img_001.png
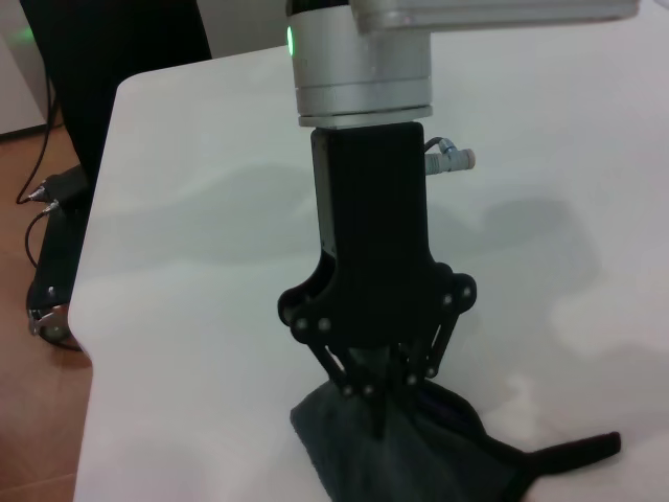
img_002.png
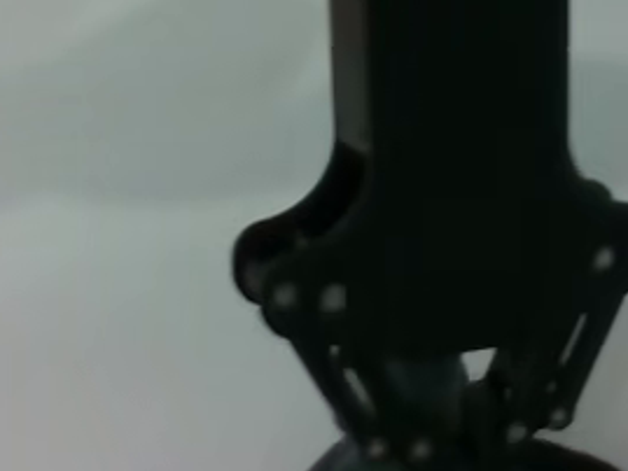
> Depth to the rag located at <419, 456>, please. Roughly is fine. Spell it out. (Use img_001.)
Thirty centimetres
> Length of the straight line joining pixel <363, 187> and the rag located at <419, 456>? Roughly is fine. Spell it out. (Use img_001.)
Thirteen centimetres
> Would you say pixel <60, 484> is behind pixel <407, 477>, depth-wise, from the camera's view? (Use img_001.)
Yes
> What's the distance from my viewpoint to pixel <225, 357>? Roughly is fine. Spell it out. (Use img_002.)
Forty centimetres
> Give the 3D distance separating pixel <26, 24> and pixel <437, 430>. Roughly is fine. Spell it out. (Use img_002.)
Twenty-nine centimetres
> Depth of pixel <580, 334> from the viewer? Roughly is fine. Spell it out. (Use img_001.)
Thirty-seven centimetres
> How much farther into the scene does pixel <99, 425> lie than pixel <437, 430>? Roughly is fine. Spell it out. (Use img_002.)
Nine centimetres
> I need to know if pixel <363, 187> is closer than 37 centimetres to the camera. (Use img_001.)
Yes
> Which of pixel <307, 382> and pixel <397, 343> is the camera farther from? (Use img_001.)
Pixel <307, 382>
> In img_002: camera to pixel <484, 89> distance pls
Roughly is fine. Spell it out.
Twenty-seven centimetres
